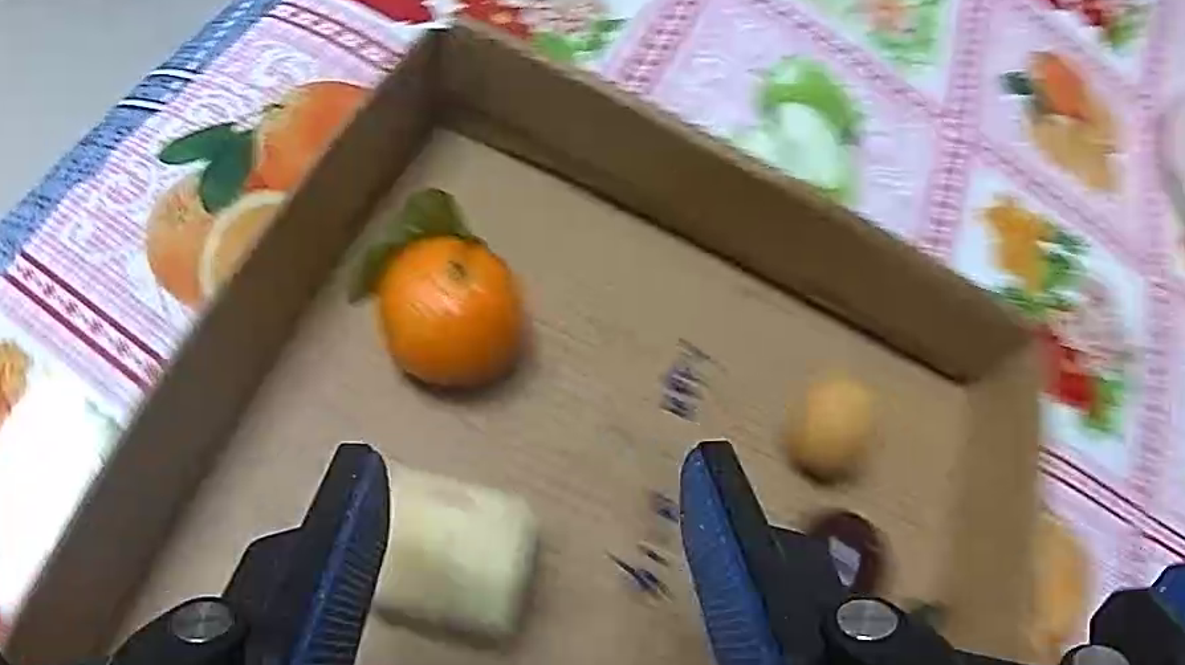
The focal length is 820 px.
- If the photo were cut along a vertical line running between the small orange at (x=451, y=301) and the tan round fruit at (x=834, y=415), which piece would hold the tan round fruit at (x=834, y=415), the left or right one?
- Right.
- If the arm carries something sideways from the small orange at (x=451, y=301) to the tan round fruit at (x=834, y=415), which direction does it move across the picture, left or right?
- Right.
